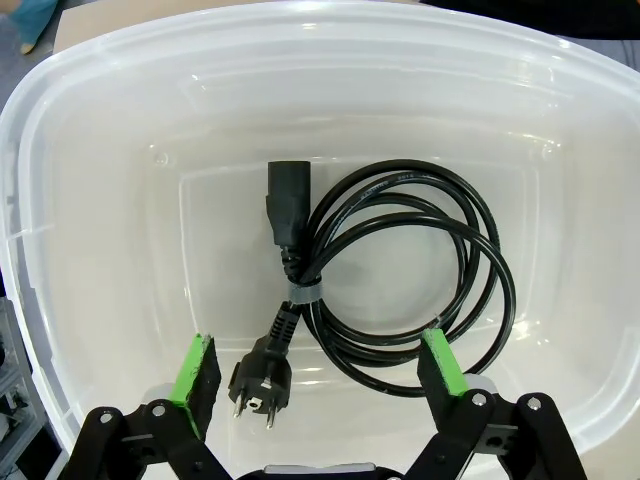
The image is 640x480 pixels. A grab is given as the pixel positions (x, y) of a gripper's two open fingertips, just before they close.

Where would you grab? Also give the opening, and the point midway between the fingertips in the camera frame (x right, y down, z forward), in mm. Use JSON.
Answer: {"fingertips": [[424, 239], [437, 193]], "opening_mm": 27, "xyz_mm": [64, -17, 198]}

